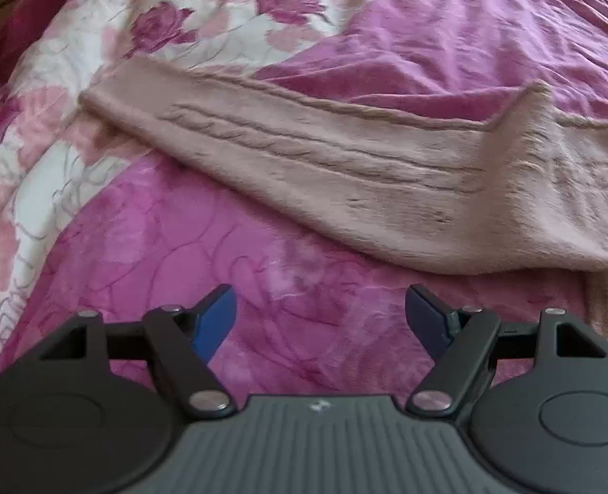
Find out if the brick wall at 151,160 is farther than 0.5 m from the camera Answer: I don't see any brick wall in this image.
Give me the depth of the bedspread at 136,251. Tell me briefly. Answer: The distance between the lens and the bedspread at 136,251 is 0.190 m.
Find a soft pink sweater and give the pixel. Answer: 417,169
